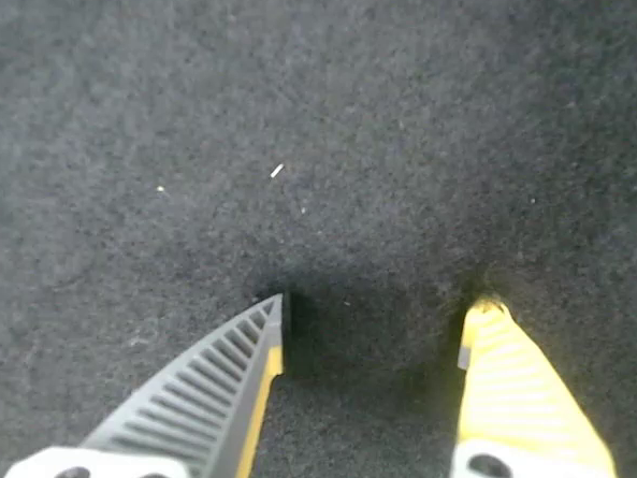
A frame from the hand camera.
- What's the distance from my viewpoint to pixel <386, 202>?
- 9.8 centimeters
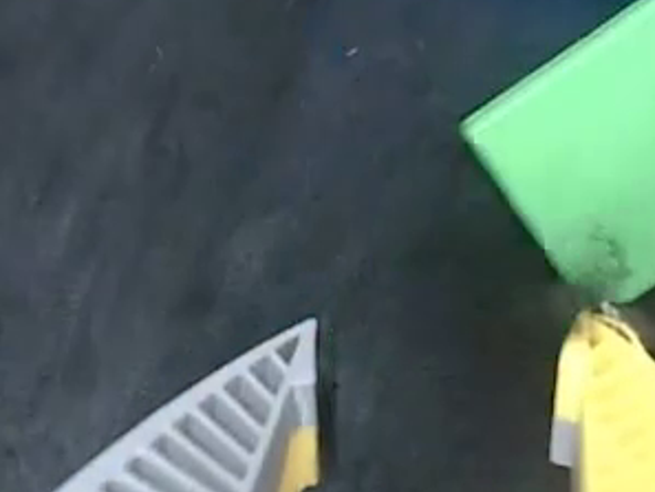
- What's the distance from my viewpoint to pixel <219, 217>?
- 15.0 centimeters
